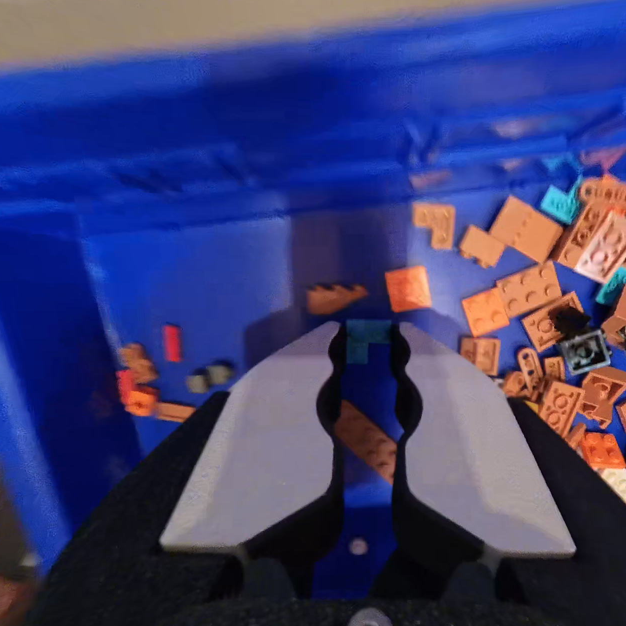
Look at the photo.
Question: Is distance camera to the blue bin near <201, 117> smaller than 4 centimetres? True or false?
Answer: false

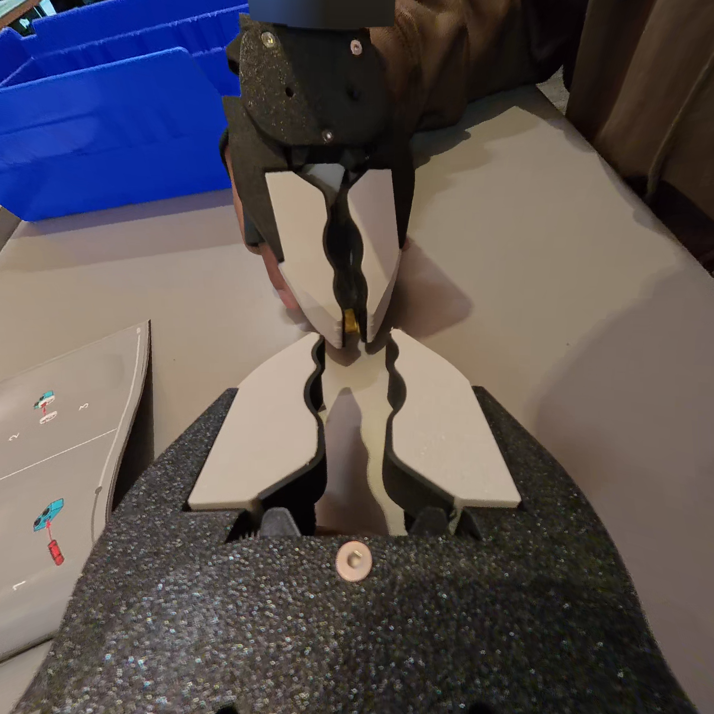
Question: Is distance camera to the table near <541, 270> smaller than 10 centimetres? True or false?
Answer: false

